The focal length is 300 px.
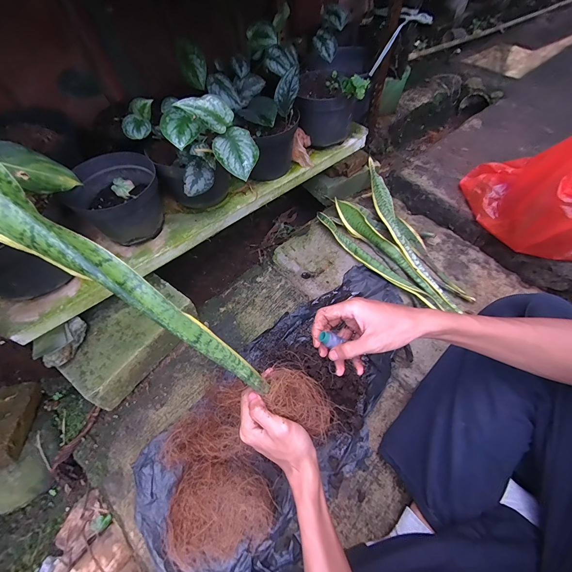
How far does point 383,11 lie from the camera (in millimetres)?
681

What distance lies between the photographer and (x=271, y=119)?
24.37 inches

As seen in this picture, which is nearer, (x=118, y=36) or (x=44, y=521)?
(x=44, y=521)

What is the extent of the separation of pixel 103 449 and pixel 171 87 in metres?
0.957

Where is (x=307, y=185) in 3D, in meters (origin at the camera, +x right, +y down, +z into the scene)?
(0.067, -0.320, 0.939)

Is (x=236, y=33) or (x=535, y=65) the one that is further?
(x=535, y=65)

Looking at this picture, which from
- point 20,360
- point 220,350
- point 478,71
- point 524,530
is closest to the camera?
point 220,350

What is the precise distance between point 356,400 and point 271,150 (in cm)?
58.8

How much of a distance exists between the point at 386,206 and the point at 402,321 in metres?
0.590

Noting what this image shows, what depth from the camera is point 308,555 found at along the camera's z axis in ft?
0.950

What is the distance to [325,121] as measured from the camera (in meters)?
0.744

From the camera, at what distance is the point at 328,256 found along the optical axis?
2.642 ft

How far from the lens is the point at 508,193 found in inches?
30.33

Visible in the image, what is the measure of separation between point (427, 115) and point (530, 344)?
4.678ft

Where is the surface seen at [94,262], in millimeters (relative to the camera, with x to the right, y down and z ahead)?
(-154, -19, 237)

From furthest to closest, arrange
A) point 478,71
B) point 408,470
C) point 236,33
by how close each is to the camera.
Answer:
point 478,71, point 236,33, point 408,470

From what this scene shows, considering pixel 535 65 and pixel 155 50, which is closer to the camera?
pixel 155 50

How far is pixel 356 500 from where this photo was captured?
51.2 cm

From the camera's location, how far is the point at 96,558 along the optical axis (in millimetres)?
491

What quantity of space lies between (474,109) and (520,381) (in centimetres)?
154.8

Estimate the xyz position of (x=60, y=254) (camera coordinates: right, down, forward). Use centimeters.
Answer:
(-17.3, -2.4, 22.6)

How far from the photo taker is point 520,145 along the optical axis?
42.79 inches

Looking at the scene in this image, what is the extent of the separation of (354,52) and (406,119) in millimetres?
372
